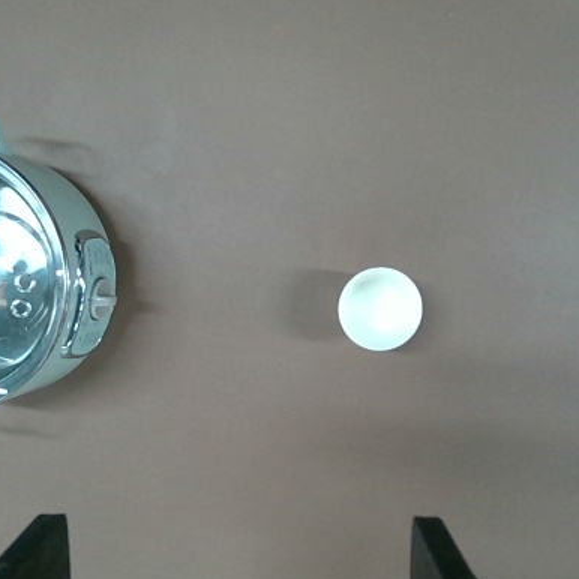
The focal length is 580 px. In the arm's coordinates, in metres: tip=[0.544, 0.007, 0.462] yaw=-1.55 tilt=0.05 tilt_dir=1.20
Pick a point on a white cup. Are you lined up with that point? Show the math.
White cup: pixel (380, 303)
Spot straight below the gripper: (288, 356)
Offset right in the picture ~ 0.091 m
Offset up in the picture ~ 0.057 m
Picture right, in the arm's axes = (cos(yaw), sin(yaw)) = (cos(-1.55), sin(-1.55)) = (0.021, -1.000)
Picture up, in the arm's axes = (-sin(yaw), cos(yaw)) = (1.000, 0.021)
Move = offset right * picture right + offset up * picture up = 0.091 * (0.021, -1.000) + 0.057 * (1.000, 0.021) = (0.059, -0.090) m
New position = tip + move = (0.544, 0.007) + (0.059, -0.090) = (0.603, -0.083) m
Distance to move = sqrt(0.059**2 + (-0.090)**2) = 0.108 m
Lined up (within 0.02 m)? 0.108 >= 0.02, so no
